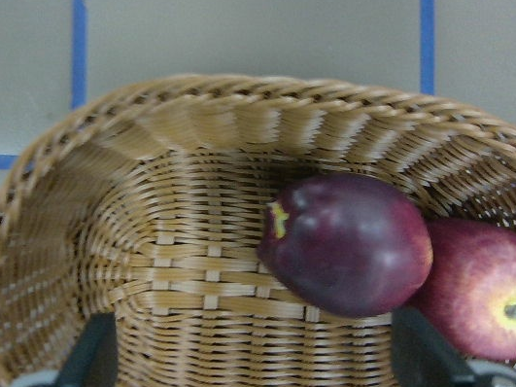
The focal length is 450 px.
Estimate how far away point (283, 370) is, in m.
0.29
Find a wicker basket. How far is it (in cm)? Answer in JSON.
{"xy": [128, 213], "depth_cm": 28.7}
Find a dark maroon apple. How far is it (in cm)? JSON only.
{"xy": [346, 239], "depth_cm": 22.2}
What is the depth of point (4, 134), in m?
0.30
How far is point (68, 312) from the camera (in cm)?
28.1
